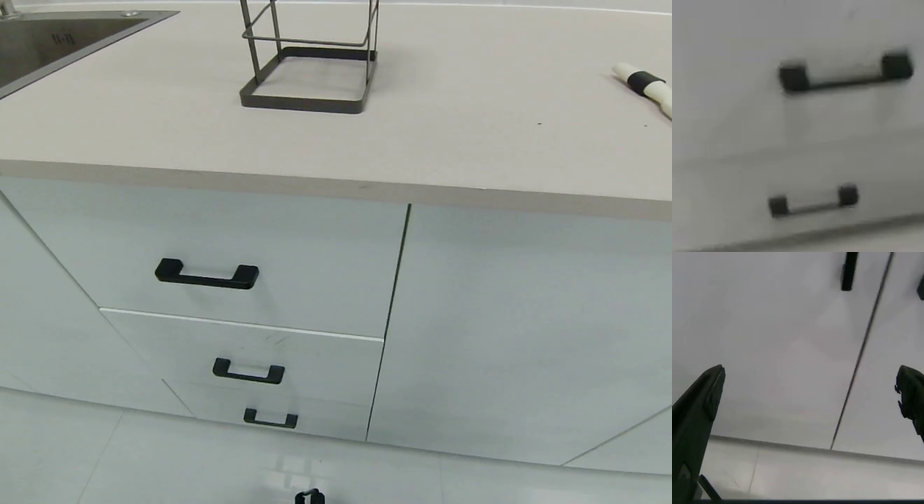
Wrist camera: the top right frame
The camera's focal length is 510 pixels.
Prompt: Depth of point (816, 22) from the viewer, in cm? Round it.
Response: 34

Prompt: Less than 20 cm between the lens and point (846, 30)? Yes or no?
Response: no

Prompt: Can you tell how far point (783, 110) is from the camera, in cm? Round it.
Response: 39

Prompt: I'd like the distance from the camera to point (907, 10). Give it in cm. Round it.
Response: 35

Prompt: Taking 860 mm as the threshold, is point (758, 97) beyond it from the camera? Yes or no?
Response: no

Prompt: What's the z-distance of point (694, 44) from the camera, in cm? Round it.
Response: 32

